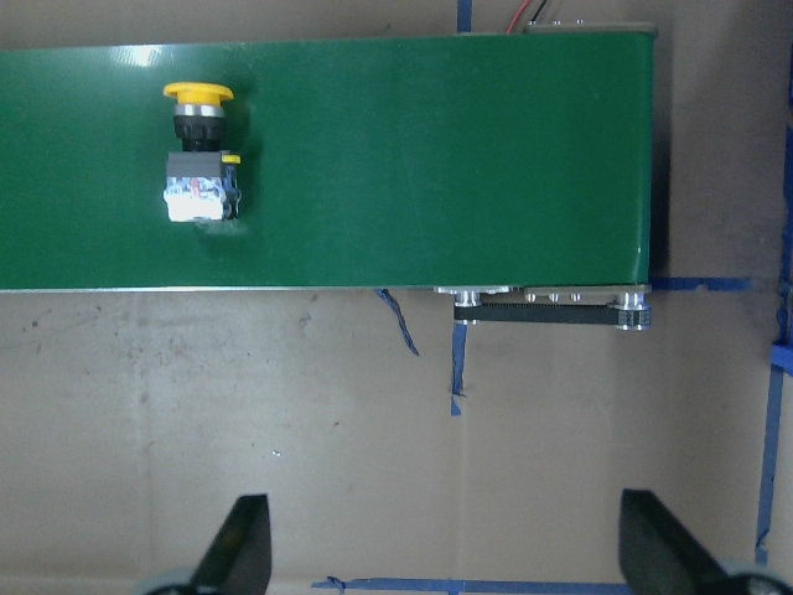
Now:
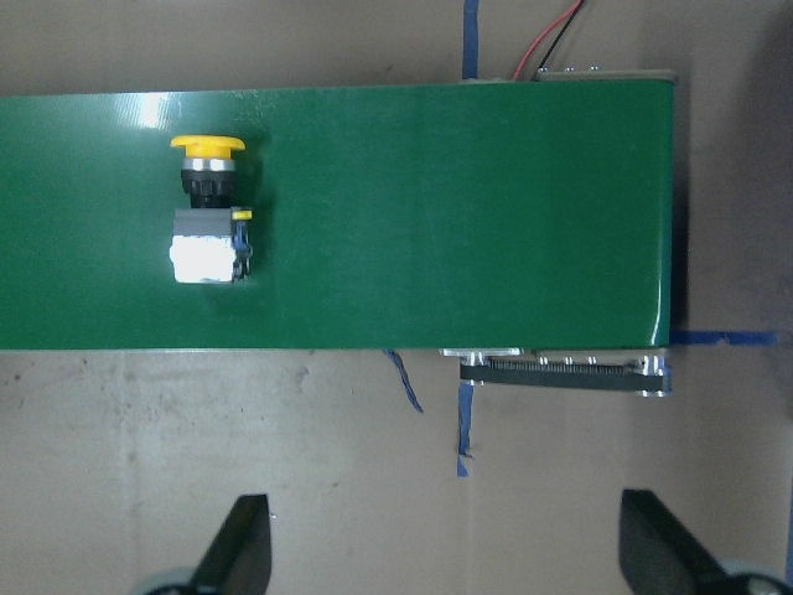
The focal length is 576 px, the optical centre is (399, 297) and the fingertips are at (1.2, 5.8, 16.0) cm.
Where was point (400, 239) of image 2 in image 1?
[379, 184]
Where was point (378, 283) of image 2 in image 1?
[358, 225]
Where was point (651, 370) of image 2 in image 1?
[631, 305]
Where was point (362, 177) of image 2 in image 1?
[343, 125]
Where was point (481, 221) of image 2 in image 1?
[455, 166]
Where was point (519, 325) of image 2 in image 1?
[493, 263]
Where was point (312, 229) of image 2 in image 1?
[297, 175]
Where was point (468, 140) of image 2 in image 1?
[443, 90]
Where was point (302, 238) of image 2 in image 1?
[288, 183]
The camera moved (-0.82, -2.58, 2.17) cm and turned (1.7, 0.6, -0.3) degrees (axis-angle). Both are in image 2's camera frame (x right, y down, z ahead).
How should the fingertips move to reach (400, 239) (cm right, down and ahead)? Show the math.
In image 1: (379, 184)
Lens distortion: small
With the camera's turn undone = (379, 184) rotated by (-1.7, -0.6, 0.3) degrees = (374, 201)
Disparity in y = 201 - 239 = -38 px
Pixels from centre = 201 - 297 = -96 px
Depth = (focal length · move down - pixels from centre · move ahead) / disparity = (576 · (-2.58) - (-96) · 2.17) / (-38) = (-1486.08 - (-208.32)) / (-38) = -1277.76 / (-38) = 33.6 cm
Right of the camera = (x - centre x) · depth / focal length = (400 - 399) · 33.6 / 576 = 0.1 cm
Down from the camera = (y - centre y) · depth / focal length = (239 - 297) · 33.6 / 576 = -3.4 cm
From the fingertips = (right, down, depth) - fingertips = (0.1, -3.4, 33.6) - (1.2, 5.8, 16.0) = (-1.1, -9.2, 17.6) cm
Between the fingers? no
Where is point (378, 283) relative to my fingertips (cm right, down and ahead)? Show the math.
In image 1: (358, 225)
Lens distortion: small
With the camera's turn undone = (358, 225) rotated by (-1.7, -0.6, 0.3) degrees = (352, 242)
Disparity in y = 242 - 283 = -41 px
Pixels from centre = 242 - 297 = -55 px
Depth = (focal length · move down - pixels from centre · move ahead) / disparity = (576 · (-2.58) - (-55) · 2.17) / (-41) = (-1486.08 - (-119.35)) / (-41) = -1366.73 / (-41) = 33.3 cm
Right of the camera = (x - centre x) · depth / focal length = (378 - 399) · 33.3 / 576 = -1.2 cm
Down from the camera = (y - centre y) · depth / focal length = (283 - 297) · 33.3 / 576 = -0.8 cm
From the fingertips = (right, down, depth) - fingertips = (-1.2, -0.8, 33.3) - (1.2, 5.8, 16.0) = (-2.4, -6.6, 17.3) cm
Between the fingers? no
